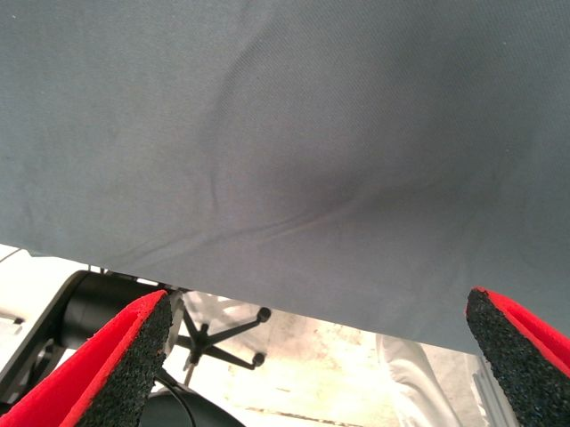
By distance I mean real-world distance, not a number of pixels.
The distance of the spot at x=134, y=157 from the spot at x=188, y=115 is about 4 centimeters.
Of the spot at x=412, y=331 and the spot at x=69, y=148, the more distant from the viewpoint is the spot at x=412, y=331.
The straight-line distance between the spot at x=69, y=148 and the spot at x=418, y=113 is 19 centimeters.
The camera is separated from the spot at x=418, y=113 by 16 centimeters.
The 3D distance between the spot at x=412, y=331 and the spot at x=159, y=60 comes to 24 centimeters.
From where the picture was taken, the spot at x=188, y=115 is about 17 centimeters away.
